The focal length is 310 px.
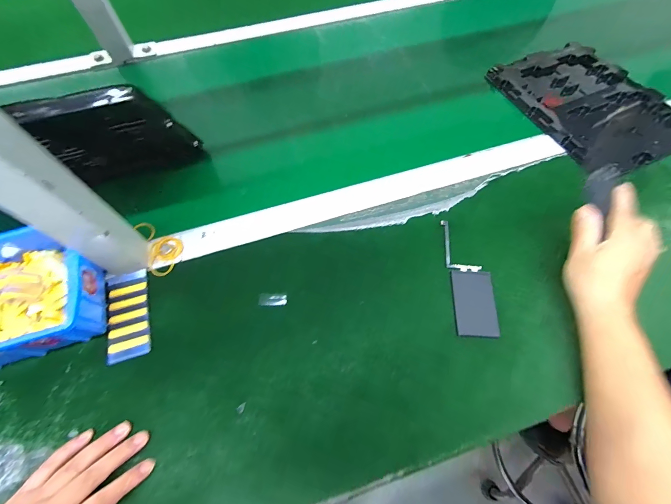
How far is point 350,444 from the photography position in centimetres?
30.8

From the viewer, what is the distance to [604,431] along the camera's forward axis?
29.5cm

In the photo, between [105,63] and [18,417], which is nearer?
[18,417]

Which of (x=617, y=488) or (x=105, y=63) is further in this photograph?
(x=105, y=63)

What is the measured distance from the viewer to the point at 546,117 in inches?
19.53

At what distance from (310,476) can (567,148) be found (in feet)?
1.858

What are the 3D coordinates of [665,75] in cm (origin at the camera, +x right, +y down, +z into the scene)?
(136.0, -72.5, 129.6)

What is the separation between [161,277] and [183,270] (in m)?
0.027

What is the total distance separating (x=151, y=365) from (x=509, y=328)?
41.1cm

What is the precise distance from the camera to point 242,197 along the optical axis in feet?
1.675

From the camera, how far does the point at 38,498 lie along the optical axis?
25.9 centimetres

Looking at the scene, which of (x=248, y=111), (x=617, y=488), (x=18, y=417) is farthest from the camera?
(x=248, y=111)

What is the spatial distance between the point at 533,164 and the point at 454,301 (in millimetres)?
263

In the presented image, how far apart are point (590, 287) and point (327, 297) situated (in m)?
0.275

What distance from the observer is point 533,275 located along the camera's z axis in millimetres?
386

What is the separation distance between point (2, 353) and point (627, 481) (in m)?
0.605

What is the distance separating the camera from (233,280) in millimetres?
382

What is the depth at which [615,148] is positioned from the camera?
0.475 meters

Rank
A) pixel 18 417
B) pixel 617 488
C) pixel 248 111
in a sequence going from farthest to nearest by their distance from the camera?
pixel 248 111 → pixel 18 417 → pixel 617 488

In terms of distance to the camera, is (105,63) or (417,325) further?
(105,63)

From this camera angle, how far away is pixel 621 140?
1.577 ft

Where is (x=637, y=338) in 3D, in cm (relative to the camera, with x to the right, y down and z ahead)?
(28.5, 8.2, 29.5)

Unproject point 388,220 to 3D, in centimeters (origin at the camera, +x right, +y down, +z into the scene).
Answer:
(7.2, -4.3, 42.1)
